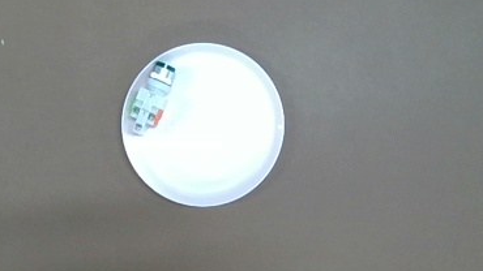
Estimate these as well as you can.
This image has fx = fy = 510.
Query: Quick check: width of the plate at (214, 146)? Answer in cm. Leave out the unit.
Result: 18.6
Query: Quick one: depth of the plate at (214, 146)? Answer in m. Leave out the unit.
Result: 0.592
